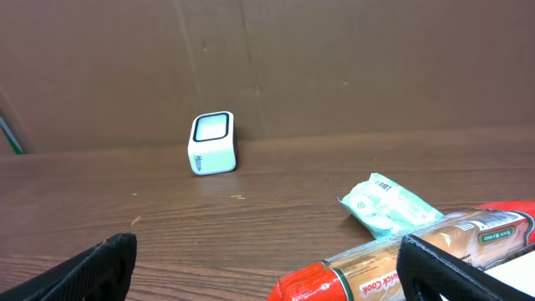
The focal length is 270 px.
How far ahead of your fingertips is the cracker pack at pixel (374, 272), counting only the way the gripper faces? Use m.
0.087 m

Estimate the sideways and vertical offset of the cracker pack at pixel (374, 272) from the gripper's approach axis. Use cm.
8.9 cm to the right / 11.1 cm down

